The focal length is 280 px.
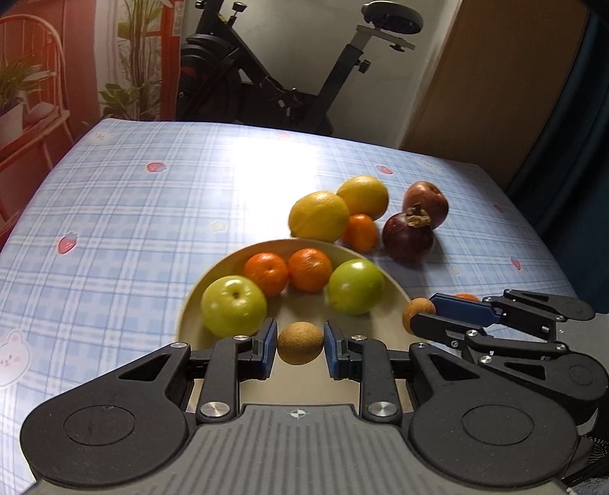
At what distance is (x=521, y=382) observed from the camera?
0.316 ft

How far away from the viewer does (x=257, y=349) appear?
0.342 ft

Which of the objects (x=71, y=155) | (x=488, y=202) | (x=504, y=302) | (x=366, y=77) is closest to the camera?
(x=504, y=302)

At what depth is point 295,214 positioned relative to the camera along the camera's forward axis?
26.2 cm

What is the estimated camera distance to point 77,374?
6.24 inches

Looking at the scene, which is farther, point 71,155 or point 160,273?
point 71,155

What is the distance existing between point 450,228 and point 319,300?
255 millimetres

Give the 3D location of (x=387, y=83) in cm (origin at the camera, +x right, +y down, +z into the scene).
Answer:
(38.6, -77.2, 105.6)

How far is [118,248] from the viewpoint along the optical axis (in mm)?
241

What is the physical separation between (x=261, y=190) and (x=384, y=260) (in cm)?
16.7

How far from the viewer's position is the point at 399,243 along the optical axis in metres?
0.27

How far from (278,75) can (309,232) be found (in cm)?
124.6

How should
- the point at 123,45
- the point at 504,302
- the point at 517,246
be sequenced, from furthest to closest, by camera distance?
the point at 123,45 → the point at 517,246 → the point at 504,302

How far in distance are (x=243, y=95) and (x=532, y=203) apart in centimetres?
110.1

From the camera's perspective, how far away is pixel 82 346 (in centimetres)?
17.3

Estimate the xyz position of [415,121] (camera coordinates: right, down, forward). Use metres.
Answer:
(0.284, -0.333, 0.605)

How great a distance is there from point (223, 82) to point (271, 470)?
122.5 cm

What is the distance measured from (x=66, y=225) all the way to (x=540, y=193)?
3.101 feet

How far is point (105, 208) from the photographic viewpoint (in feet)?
0.88

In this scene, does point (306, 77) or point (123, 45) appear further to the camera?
point (306, 77)

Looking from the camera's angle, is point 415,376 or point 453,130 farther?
point 453,130

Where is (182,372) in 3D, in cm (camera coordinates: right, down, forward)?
(-3.9, 3.8, 8.2)

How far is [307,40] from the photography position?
1014mm
